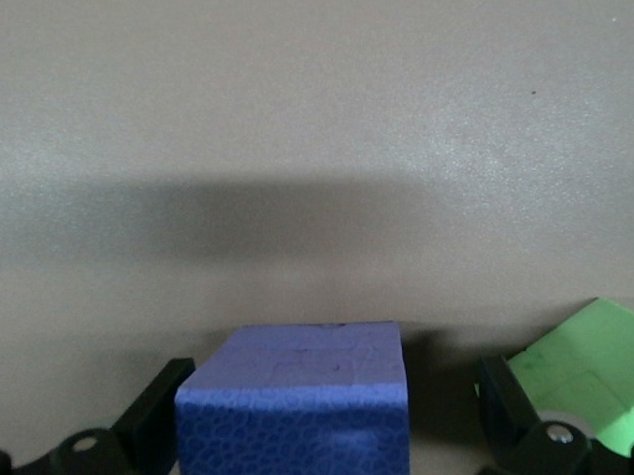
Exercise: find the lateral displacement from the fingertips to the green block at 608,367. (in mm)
78 mm right

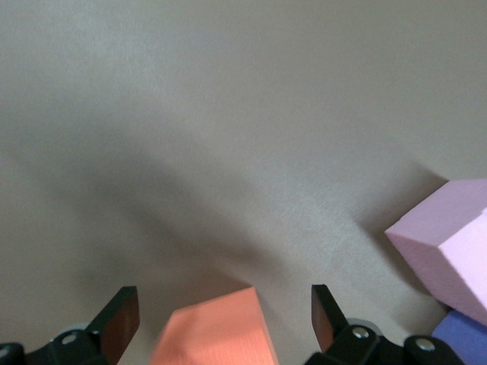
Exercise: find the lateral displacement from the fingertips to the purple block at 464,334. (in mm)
150 mm right

